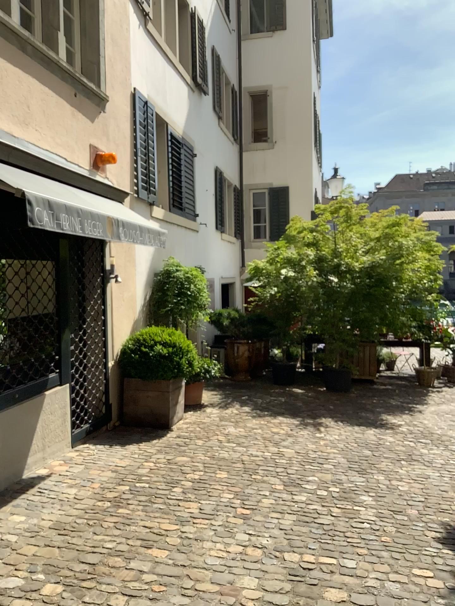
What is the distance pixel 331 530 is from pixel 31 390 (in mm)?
2669

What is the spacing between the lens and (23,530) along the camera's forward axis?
10.5 ft

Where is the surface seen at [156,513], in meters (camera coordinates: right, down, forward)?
(-0.49, 1.44, 3.44)

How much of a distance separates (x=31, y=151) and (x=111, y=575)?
313 cm

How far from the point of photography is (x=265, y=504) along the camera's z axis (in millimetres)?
3693

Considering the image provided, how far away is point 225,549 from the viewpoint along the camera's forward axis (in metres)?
2.99

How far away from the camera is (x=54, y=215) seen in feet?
11.0

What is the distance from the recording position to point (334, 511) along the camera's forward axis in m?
3.61

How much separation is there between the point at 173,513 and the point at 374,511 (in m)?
1.44

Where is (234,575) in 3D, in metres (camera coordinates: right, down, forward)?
(0.03, 1.46, 2.71)

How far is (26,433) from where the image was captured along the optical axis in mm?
4168

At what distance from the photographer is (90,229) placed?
389 centimetres

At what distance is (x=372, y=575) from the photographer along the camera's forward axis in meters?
2.76

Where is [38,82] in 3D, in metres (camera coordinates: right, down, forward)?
(-1.63, -1.87, 4.35)

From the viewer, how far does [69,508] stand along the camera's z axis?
11.5ft
